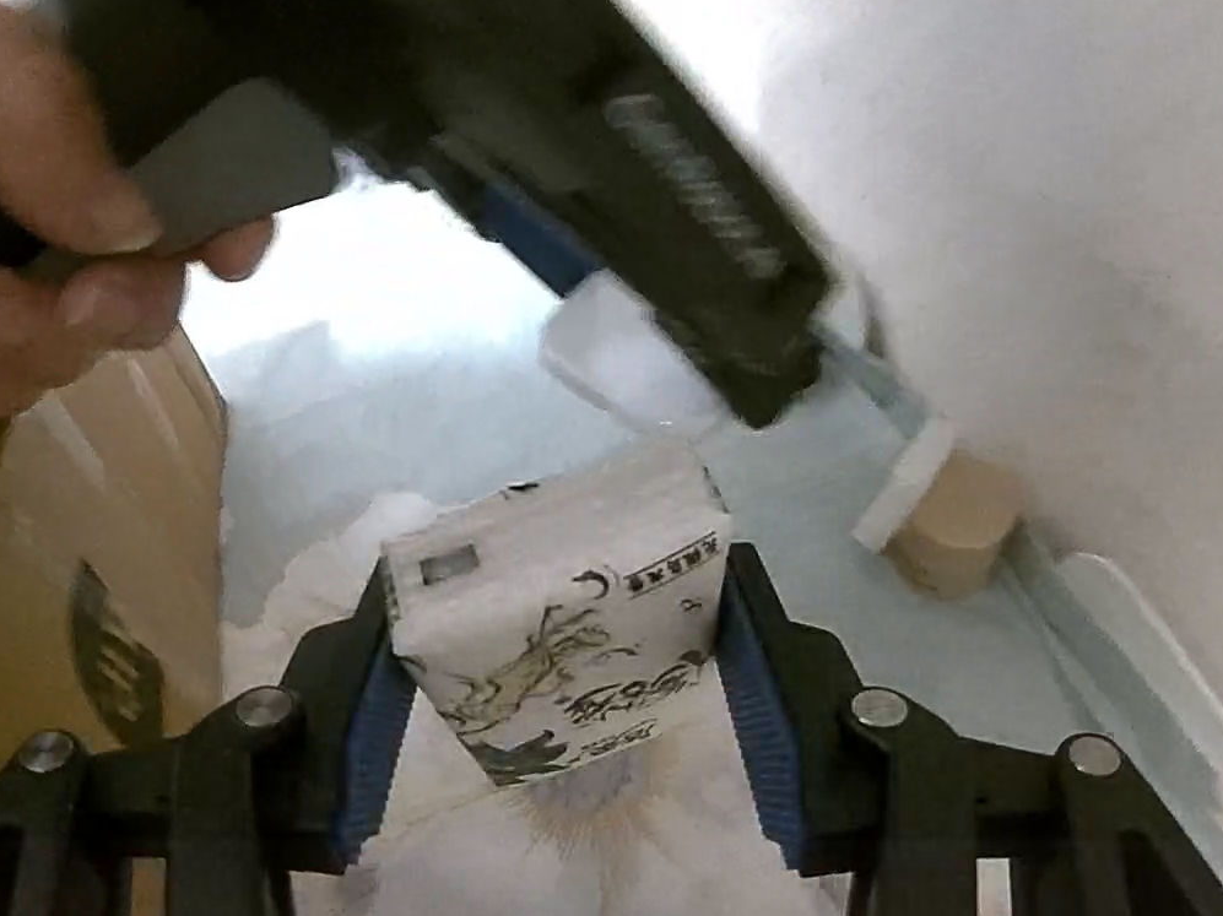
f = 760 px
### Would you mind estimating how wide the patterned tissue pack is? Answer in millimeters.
About 45 mm.

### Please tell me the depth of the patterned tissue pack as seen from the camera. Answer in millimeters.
Its depth is about 95 mm.

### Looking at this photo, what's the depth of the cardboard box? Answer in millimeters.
Estimated at 150 mm.

